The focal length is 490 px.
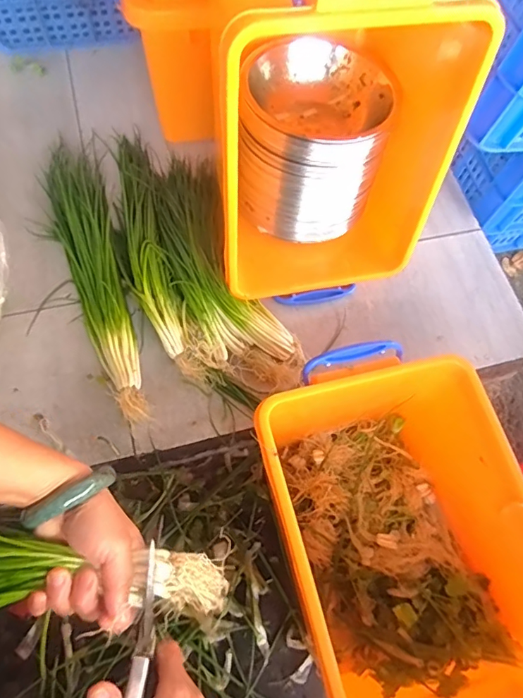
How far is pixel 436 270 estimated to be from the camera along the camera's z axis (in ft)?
2.46

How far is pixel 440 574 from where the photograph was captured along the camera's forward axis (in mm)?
612

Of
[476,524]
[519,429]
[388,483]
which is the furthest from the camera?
[519,429]

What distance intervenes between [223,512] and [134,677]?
34.3 centimetres

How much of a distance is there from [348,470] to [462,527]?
0.520 feet

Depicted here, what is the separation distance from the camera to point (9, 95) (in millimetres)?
845

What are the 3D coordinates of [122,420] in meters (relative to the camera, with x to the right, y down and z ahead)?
(-0.177, 0.091, 0.621)

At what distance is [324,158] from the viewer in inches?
23.16

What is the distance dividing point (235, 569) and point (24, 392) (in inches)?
14.47

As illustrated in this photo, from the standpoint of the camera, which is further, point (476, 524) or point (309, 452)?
point (309, 452)

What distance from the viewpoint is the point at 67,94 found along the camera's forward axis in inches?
31.91

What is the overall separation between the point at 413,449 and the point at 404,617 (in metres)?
0.22

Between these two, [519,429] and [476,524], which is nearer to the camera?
[476,524]

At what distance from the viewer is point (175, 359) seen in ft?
2.09

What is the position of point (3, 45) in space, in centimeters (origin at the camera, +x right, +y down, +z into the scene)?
(-44.3, -52.2, 83.8)

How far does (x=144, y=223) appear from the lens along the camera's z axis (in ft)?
2.36

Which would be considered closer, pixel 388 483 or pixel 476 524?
pixel 476 524

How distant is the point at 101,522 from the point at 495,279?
2.201 feet

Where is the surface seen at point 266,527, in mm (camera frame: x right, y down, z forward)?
(8, 254, 693)

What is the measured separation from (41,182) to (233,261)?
1.175 feet

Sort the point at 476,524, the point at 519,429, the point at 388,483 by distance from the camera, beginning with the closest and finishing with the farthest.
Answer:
the point at 476,524 < the point at 388,483 < the point at 519,429

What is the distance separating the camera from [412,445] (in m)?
0.71

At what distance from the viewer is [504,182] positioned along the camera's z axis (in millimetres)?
737
